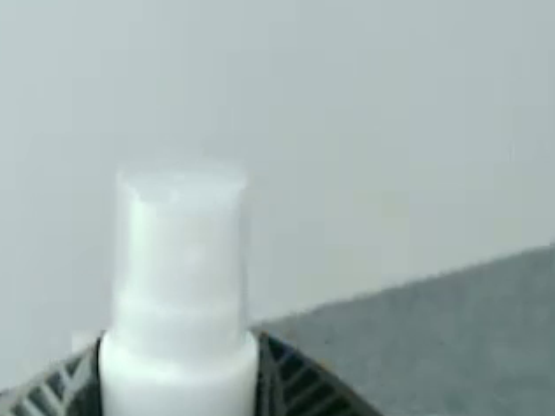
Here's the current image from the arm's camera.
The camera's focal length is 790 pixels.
Measured from the camera, pixel (376, 365) is 19.0 in away.
The Euclidean distance from pixel (476, 385) to pixel (76, 188) measures 11.7 in.
The camera's distance to pixel (406, 304) comes out to 20.7 in.
The z-distance from the camera to pixel (476, 385) is 18.5 in.
